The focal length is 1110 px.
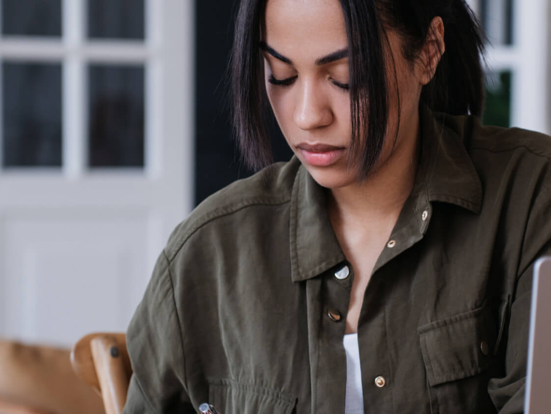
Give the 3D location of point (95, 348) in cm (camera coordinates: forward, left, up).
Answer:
(152, 24, -19)

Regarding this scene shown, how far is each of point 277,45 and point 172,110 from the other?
7.93ft

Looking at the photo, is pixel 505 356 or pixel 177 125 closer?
pixel 505 356

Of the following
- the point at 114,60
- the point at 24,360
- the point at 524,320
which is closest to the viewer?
the point at 524,320

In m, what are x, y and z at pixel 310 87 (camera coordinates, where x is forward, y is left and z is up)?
(1.20, -0.04, 0.13)

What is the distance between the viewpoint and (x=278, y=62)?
122 centimetres

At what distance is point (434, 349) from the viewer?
1240 mm

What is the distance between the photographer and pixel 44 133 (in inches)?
138

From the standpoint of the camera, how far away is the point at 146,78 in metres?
3.62

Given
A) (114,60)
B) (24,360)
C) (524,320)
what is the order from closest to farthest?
1. (524,320)
2. (24,360)
3. (114,60)

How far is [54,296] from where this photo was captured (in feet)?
11.4

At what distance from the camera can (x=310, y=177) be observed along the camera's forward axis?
136cm

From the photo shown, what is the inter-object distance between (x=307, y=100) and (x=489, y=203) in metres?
0.26

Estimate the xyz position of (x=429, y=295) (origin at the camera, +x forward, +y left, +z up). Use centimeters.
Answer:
(126, -18, -10)

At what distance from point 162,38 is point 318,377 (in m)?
2.49

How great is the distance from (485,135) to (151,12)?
7.80 feet

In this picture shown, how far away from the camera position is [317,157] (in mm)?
1224

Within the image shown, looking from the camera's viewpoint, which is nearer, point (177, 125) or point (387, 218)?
point (387, 218)

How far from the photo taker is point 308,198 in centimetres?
134

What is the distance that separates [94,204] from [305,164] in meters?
2.34

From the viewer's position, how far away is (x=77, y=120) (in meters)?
3.52

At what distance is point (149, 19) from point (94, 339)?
2.21 metres
